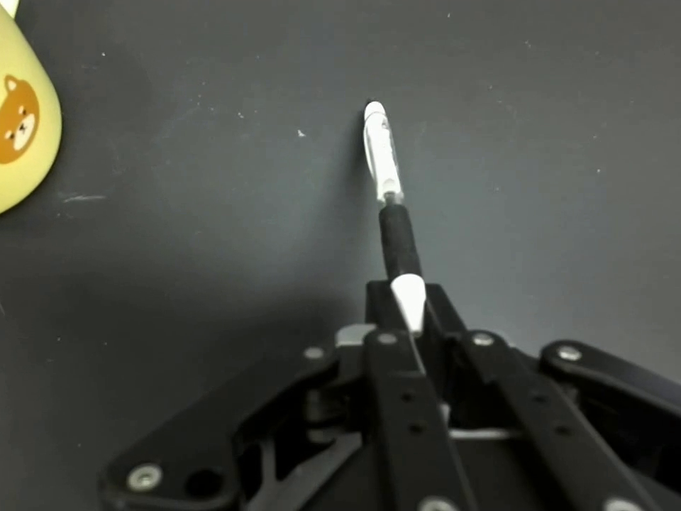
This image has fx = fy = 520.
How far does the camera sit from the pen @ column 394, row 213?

~18.9 centimetres

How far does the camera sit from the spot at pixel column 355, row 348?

~13.2 centimetres

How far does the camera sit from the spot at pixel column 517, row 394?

~10.0 centimetres

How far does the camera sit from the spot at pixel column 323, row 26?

~25.8 centimetres

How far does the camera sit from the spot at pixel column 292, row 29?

~25.5 centimetres

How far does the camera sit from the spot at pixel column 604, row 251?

~25.7 centimetres

